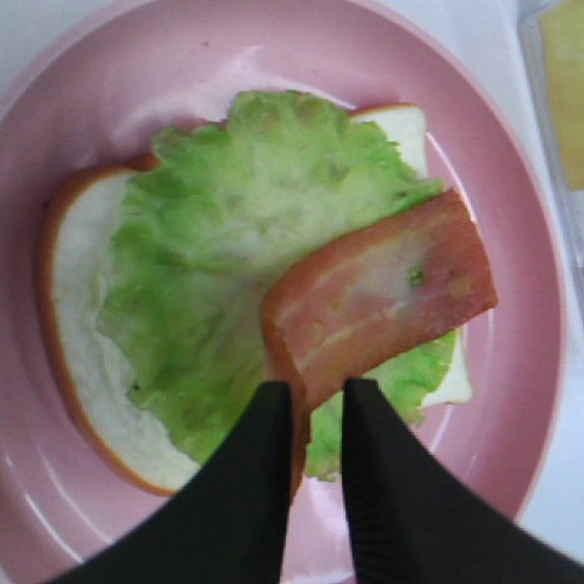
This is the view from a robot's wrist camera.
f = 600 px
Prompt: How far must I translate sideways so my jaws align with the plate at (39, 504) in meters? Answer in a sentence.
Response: Relative to the jaws, the side-to-side position of the plate is 0.070 m to the left.

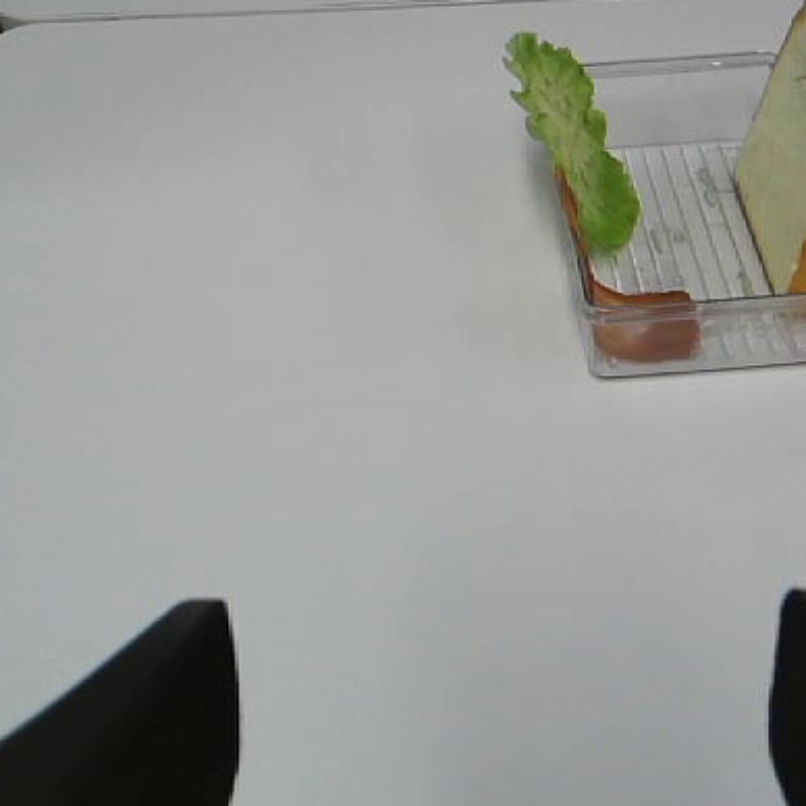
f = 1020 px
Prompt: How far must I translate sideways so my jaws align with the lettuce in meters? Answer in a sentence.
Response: Relative to the jaws, the side-to-side position of the lettuce is 0.039 m to the right.

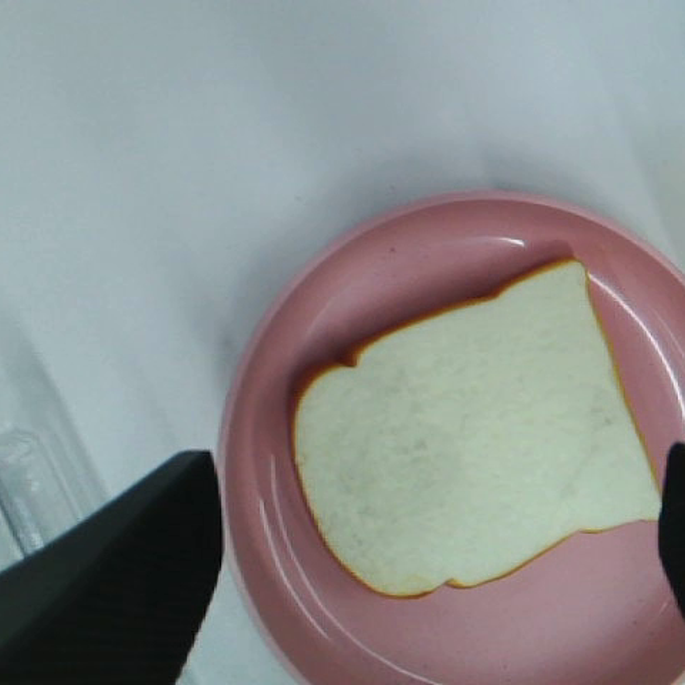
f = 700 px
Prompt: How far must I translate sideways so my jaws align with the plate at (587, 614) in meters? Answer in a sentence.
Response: Relative to the jaws, the side-to-side position of the plate is 0.063 m to the right.

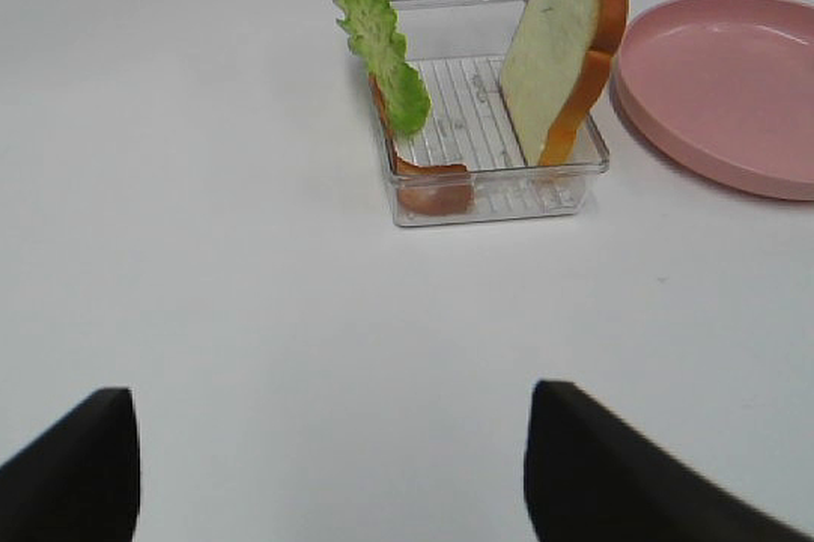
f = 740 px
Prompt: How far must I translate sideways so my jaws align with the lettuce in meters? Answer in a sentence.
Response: Relative to the jaws, the side-to-side position of the lettuce is 0.039 m to the right.

